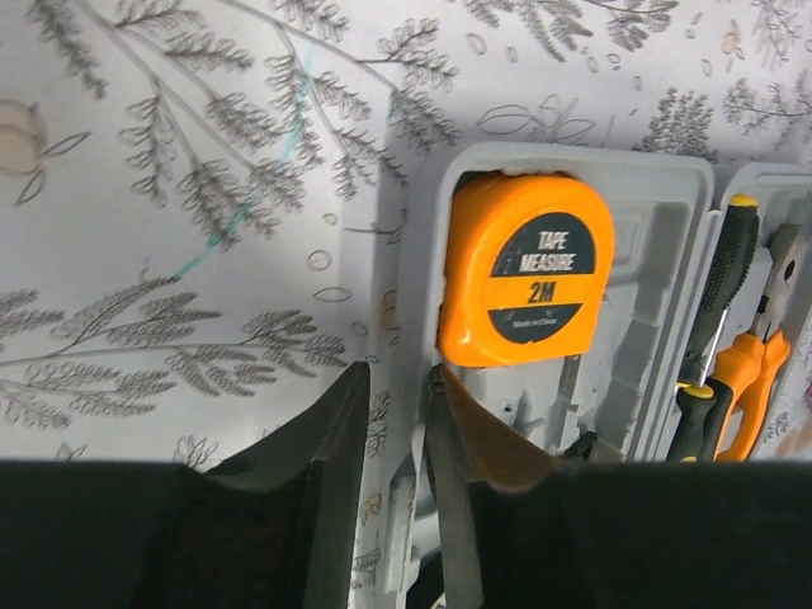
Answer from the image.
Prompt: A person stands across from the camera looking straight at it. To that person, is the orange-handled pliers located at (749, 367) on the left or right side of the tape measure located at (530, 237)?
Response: Left.

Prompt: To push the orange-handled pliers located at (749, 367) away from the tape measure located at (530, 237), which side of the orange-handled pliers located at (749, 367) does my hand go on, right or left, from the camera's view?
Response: Left.

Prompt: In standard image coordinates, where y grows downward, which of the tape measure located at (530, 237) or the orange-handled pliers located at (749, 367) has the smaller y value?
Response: The tape measure.

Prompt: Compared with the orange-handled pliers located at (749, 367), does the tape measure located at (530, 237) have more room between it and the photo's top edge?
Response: No.

